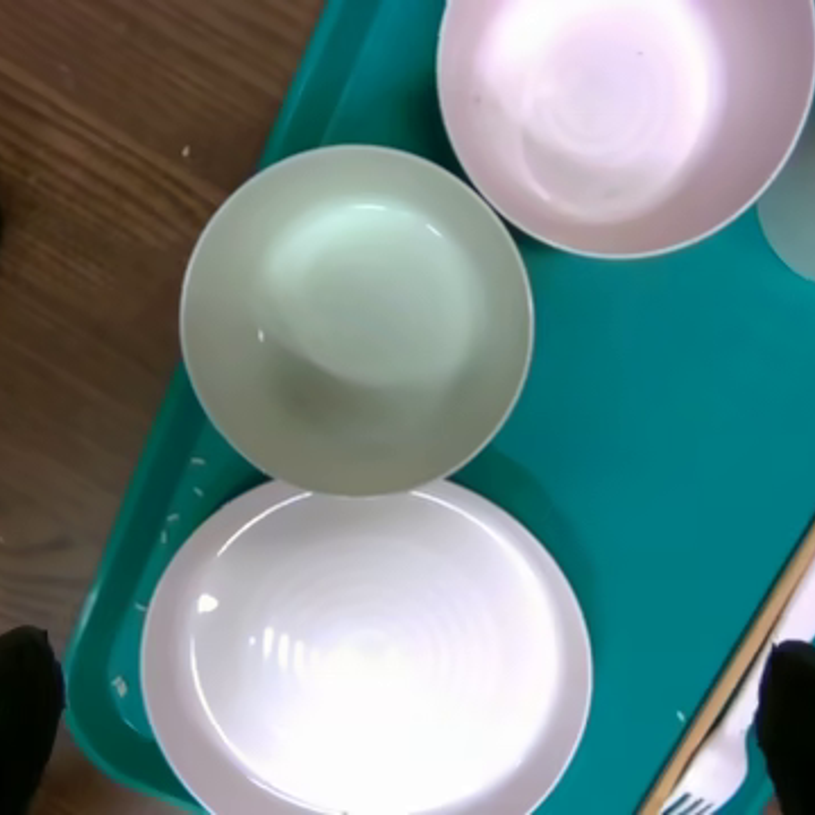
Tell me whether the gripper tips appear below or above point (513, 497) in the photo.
below

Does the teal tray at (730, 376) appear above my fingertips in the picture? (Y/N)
Y

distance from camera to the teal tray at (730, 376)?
29.5 cm

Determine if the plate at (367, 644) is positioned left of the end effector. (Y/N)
Y

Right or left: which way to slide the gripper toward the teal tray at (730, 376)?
right

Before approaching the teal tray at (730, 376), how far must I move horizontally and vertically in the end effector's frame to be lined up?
12.8 cm to the right, then 4.6 cm down

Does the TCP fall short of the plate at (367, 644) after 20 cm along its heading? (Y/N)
N

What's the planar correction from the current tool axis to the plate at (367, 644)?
1.9 cm to the left, then 15.9 cm down

